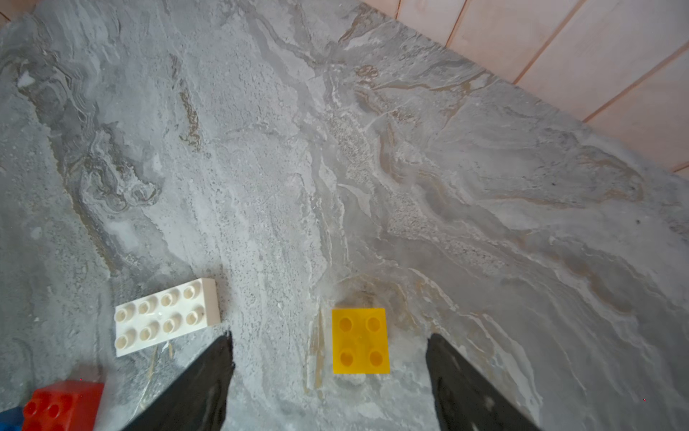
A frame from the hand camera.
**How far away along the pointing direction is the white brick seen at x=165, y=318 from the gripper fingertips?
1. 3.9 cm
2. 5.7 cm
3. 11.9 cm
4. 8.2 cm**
2.

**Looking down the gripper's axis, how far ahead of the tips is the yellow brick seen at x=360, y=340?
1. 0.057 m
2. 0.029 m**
2.

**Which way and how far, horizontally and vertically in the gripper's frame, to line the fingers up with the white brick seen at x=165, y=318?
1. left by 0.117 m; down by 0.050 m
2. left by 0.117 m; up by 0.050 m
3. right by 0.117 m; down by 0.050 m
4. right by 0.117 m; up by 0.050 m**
1.

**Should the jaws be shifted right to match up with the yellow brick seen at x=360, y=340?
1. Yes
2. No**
1.

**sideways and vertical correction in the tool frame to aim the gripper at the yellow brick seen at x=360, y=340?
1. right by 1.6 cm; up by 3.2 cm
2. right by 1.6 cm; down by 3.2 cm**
2.

